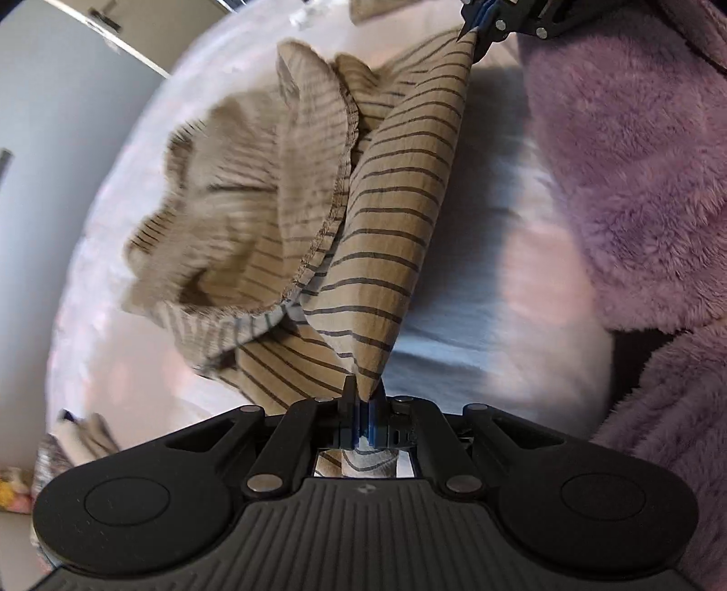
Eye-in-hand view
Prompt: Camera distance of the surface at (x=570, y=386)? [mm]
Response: 154 mm.

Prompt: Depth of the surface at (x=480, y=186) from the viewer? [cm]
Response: 20.9 cm.

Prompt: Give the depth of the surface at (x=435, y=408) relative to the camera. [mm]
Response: 97 mm.

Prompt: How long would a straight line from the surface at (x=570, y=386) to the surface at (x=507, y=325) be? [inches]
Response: 2.0 in.

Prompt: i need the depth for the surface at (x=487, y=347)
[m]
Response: 0.184 m.

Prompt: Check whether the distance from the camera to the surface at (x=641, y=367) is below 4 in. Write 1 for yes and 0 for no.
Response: 0

